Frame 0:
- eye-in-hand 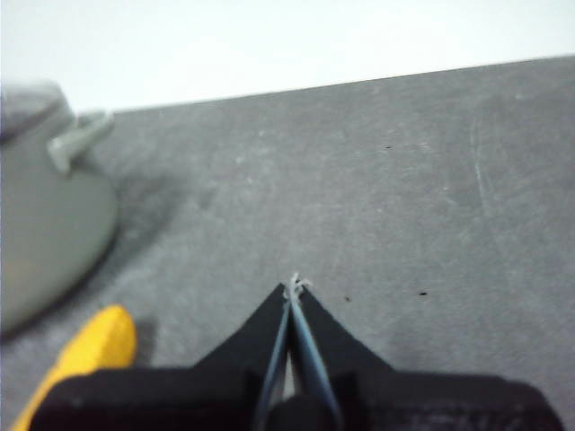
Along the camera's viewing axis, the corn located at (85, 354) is 23.9 cm out.
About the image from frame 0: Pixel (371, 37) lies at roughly 68.2 cm from the camera.
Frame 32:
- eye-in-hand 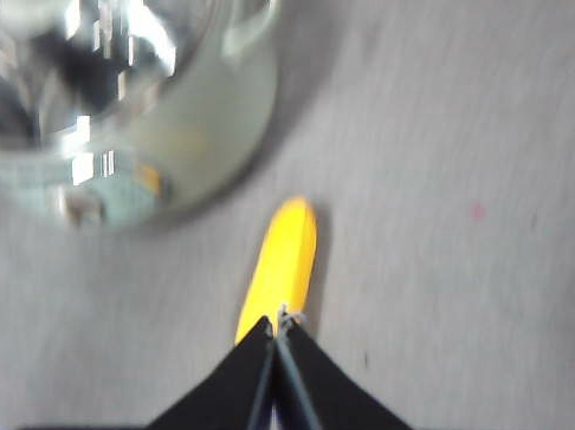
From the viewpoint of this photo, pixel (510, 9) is 44.2 cm away.
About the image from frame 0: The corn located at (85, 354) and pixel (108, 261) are 14.5 cm apart.
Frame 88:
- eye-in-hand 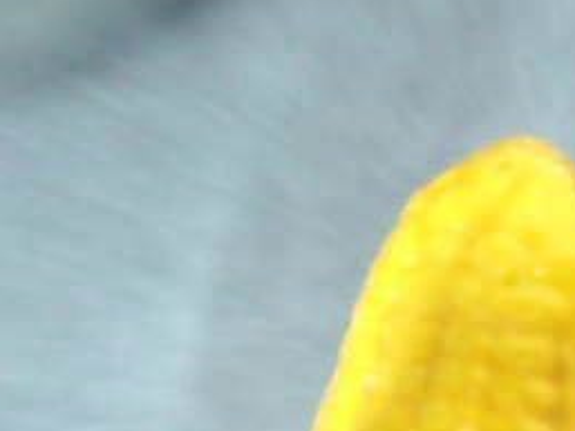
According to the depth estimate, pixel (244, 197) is 20.9 cm from the camera.
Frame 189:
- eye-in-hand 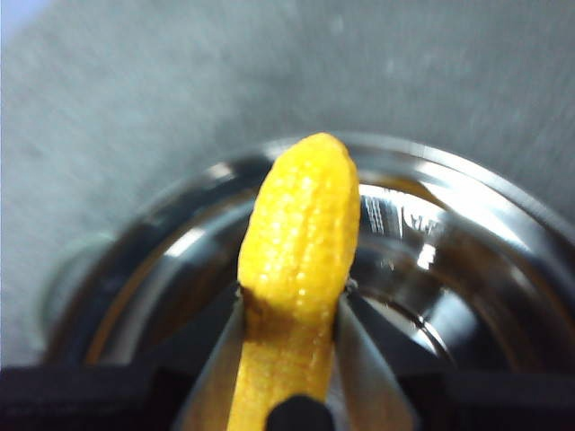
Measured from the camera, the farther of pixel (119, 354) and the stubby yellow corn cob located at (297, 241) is pixel (119, 354).
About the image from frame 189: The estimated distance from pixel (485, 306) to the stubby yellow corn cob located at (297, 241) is 12.7 cm.
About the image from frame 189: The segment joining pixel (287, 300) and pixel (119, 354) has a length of 13.0 cm.
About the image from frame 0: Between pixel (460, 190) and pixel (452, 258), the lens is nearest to pixel (452, 258).
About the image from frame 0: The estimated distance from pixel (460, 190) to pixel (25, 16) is 77.3 cm.
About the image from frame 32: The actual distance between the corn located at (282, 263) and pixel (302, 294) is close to 2.7 cm.
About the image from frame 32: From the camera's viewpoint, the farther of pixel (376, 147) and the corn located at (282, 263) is pixel (376, 147).
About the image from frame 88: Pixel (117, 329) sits 21.9 cm from the camera.
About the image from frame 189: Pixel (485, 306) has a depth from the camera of 19.5 cm.
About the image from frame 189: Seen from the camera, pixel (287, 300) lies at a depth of 11.5 cm.
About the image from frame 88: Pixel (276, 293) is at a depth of 20.8 cm.
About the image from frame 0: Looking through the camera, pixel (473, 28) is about 66.0 cm away.
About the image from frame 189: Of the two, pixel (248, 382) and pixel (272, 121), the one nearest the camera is pixel (248, 382).
